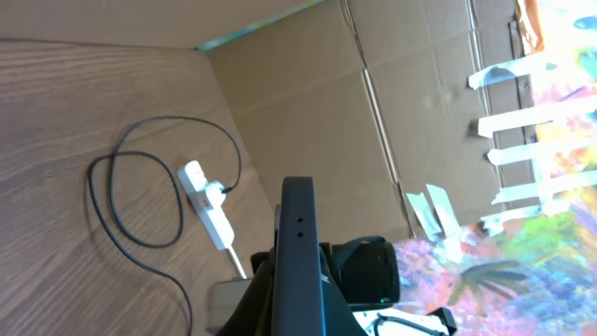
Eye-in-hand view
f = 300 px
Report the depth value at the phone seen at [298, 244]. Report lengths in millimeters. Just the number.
87
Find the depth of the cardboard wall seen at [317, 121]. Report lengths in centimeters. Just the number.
96.4
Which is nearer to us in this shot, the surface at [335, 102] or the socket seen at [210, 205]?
socket seen at [210, 205]
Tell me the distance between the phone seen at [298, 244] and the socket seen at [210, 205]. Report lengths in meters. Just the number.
0.575
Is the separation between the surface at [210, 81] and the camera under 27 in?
no
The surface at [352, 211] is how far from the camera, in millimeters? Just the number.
1051
